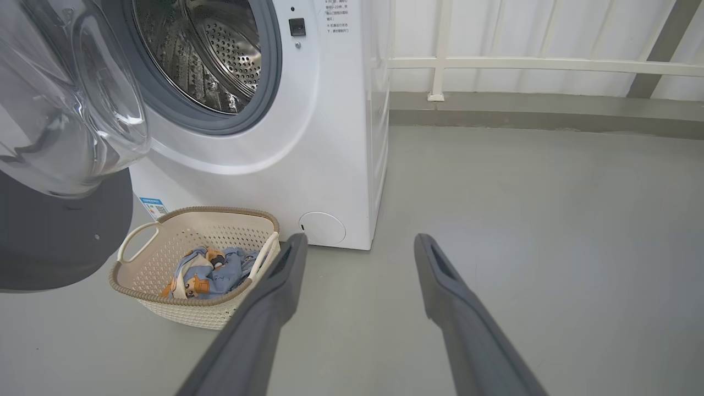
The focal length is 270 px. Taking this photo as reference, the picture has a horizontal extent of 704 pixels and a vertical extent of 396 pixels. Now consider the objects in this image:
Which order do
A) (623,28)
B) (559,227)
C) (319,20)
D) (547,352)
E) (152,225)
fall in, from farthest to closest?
(623,28)
(559,227)
(152,225)
(547,352)
(319,20)

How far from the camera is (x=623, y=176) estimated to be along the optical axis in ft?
2.561

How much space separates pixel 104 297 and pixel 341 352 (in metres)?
0.547

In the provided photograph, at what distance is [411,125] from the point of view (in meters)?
1.137

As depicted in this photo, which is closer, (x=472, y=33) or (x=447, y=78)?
(x=472, y=33)

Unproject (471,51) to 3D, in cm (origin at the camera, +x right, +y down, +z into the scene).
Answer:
(46.9, -56.4, 104.0)

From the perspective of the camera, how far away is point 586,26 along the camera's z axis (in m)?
0.913

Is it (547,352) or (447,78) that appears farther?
(447,78)

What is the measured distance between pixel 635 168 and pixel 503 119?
1.417ft

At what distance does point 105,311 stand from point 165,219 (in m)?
0.232

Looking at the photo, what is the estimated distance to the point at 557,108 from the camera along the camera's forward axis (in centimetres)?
102.9

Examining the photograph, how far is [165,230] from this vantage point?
0.566 meters

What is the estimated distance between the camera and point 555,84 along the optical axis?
1104 mm

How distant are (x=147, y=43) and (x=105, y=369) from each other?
1.913 feet

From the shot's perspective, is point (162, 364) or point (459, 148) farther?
point (459, 148)

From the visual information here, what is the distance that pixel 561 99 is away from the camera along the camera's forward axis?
109.2 centimetres

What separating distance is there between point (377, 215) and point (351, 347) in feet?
1.015

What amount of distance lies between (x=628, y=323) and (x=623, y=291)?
71 millimetres

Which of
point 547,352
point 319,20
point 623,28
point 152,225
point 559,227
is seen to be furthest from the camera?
point 623,28

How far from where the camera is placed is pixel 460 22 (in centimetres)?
99.2

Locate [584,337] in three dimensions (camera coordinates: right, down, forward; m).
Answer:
(0.388, 0.232, 0.436)

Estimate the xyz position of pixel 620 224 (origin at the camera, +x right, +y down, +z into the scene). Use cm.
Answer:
(64.5, 6.4, 62.8)

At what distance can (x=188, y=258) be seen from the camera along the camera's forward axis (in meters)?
0.482
